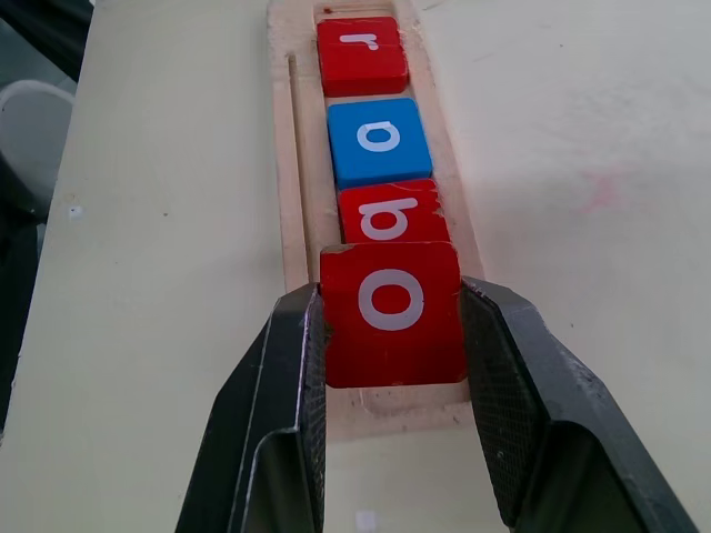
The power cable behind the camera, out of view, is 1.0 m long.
Work out how far the wooden tray @ <291, 167> is from the camera's viewpoint. I need it in centimeters. No need to be exact. Digits only.
14

Between point <116, 308> and point <673, 149>, which is nearer the lens?
point <116, 308>

What is the distance between the wooden tray @ <291, 167> and point <220, 400>, measured point to point (centimeters)? No need to be exact. Digits only.
10

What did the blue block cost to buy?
Can't tell from the photo

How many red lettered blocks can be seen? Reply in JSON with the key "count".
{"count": 3}

How much is the distance from point <461, 222> to point <259, 273> (centimeters)? No need to be exact. Digits only.
6

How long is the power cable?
1.0 m

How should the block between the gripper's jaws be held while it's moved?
Firmly by its sides, without crushing it

